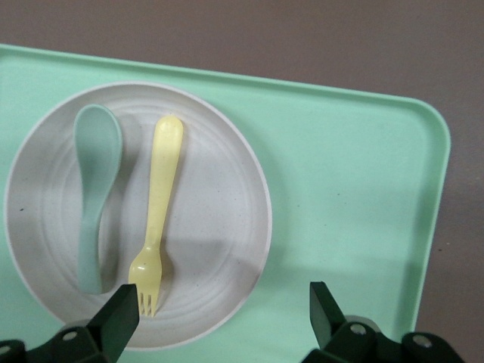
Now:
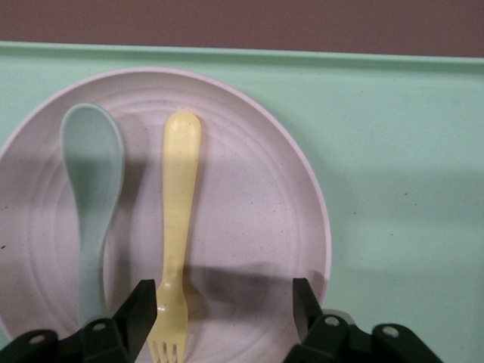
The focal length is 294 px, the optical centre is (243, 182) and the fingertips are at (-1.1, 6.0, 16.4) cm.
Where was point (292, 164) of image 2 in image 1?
[249, 164]
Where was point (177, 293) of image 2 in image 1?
[155, 256]
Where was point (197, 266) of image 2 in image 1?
[171, 237]
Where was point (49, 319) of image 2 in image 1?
[53, 269]
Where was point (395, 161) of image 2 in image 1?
[332, 168]
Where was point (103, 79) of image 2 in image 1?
[110, 87]
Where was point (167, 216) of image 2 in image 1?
[152, 196]
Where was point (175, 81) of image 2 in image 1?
[165, 93]
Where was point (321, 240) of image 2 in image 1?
[266, 223]
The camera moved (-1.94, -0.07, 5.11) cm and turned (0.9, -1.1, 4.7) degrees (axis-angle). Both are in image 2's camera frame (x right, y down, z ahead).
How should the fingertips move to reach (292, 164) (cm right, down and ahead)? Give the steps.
In image 1: (249, 164)
Lens distortion: small
With the camera's turn undone = (249, 164) rotated by (-0.9, 1.1, -4.7) degrees = (253, 168)
Disparity in x = 253 - 292 = -39 px
Pixels from centre = 253 - 243 = 10 px
Depth = (focal length · move right - pixels from centre · move ahead) / disparity = (294 · (-1.94) - 10 · 5.11) / (-39) = (-570.36 - 51.1) / (-39) = -621.46 / (-39) = 15.9 cm
Right of the camera = (x - centre x) · depth / focal length = (292 - 243) · 15.9 / 294 = 2.6 cm
Down from the camera = (y - centre y) · depth / focal length = (164 - 182) · 15.9 / 294 = -1.0 cm
Offset = (right, down, depth) - fingertips = (2.6, -1.0, 15.9) - (-1.1, 6.0, 16.4) = (3.7, -7.0, -0.5) cm
If I closed now, would that point be between the fingertips? no
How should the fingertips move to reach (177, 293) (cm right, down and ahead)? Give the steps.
In image 1: (155, 256)
Lens distortion: small
With the camera's turn undone = (155, 256) rotated by (-0.9, 1.1, -4.7) degrees = (167, 267)
Disparity in y = 267 - 293 = -26 px
Pixels from centre = 267 - 182 = 85 px
Depth = (focal length · move down - pixels from centre · move ahead) / disparity = (294 · (-0.07) - 85 · 5.11) / (-26) = (-20.58 - 434.35) / (-26) = -454.93 / (-26) = 17.5 cm
Right of the camera = (x - centre x) · depth / focal length = (177 - 243) · 17.5 / 294 = -3.9 cm
Down from the camera = (y - centre y) · depth / focal length = (293 - 182) · 17.5 / 294 = 6.6 cm
Offset = (right, down, depth) - fingertips = (-3.9, 6.6, 17.5) - (-1.1, 6.0, 16.4) = (-2.8, 0.6, 1.1) cm
If I closed now, would that point be between the fingertips? maybe
